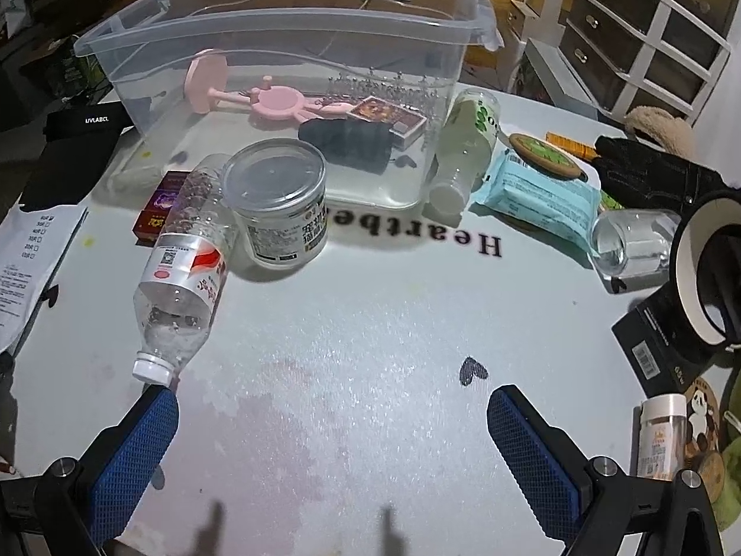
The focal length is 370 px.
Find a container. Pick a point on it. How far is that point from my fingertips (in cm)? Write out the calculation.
Where the fingertips would meet: pixel (339, 383), depth ≈ 12.9 cm
Container: pixel (274, 182), depth ≈ 26.2 cm
Ahead = object depth − fingertip depth = 26.2 − 12.9 = 13.3 cm
Right of the fingertips ≈ -4.7 cm
Down from the fingertips ≈ -11.2 cm
Straight-line distance = √(ahead² + right² + down²) = √(13.3² + (-4.7)² + (-11.2)²) = 18.0 cm
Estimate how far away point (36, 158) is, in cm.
35.3
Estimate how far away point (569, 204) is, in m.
0.30
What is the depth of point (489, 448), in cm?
22.2
